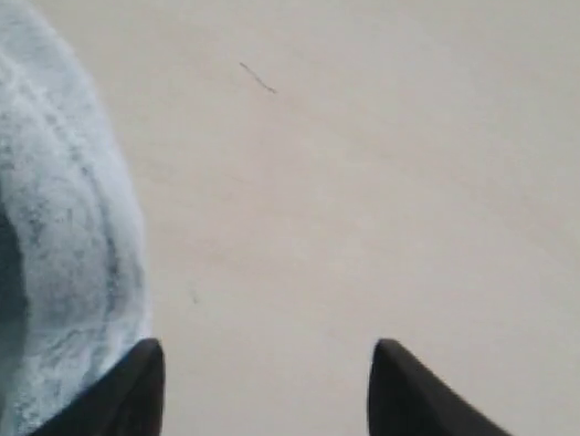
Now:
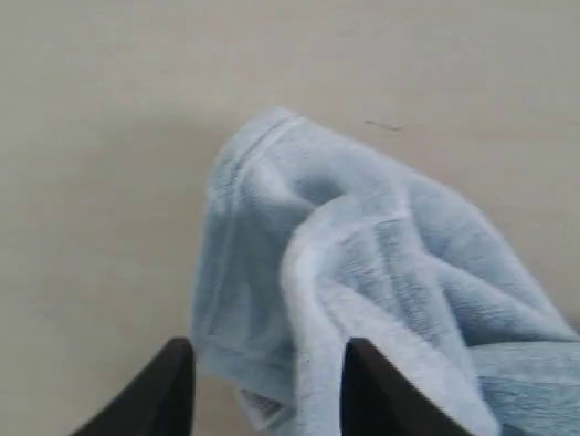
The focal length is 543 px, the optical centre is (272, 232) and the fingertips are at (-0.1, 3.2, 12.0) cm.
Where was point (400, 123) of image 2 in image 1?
[277, 86]
